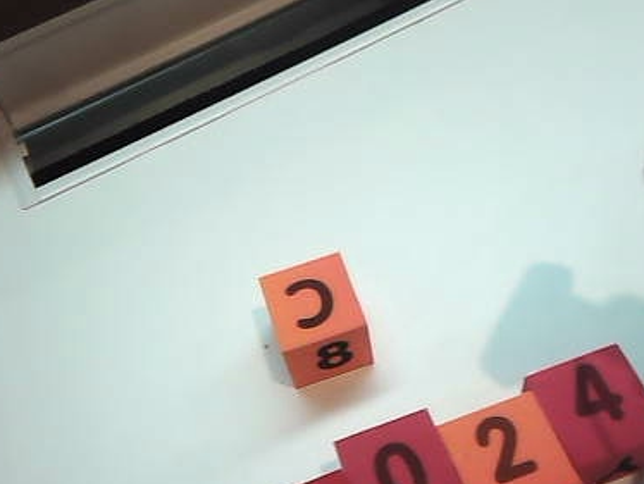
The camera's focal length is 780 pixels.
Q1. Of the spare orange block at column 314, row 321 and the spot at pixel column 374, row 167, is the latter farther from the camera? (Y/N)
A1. Y

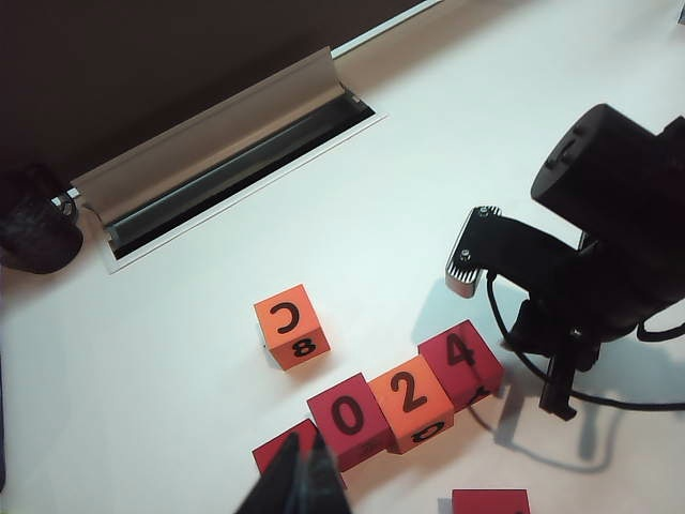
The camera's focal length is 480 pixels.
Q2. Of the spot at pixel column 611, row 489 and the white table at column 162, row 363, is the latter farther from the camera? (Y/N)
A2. Y

